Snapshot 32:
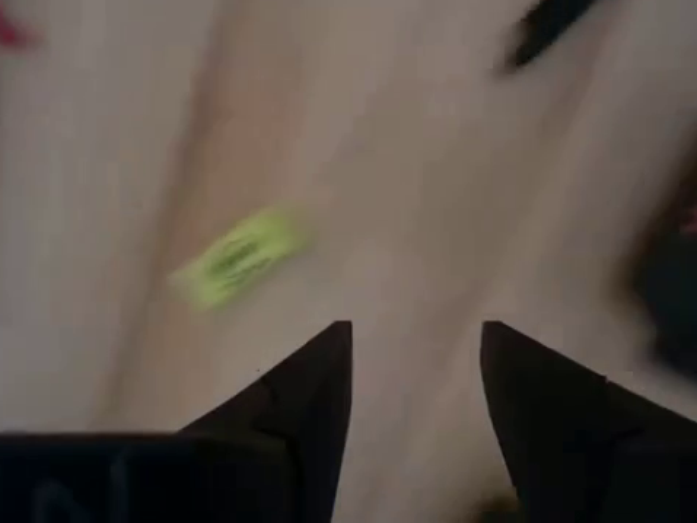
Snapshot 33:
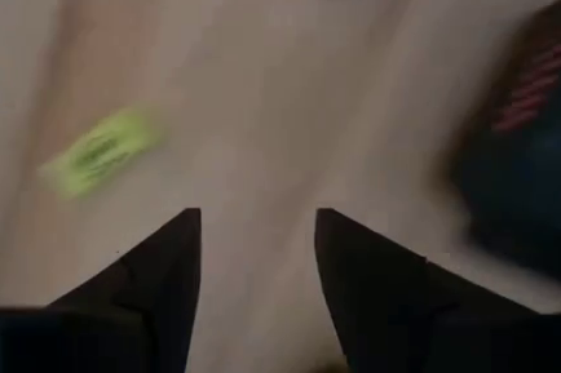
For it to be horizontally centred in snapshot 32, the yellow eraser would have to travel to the right.
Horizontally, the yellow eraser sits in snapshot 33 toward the left.
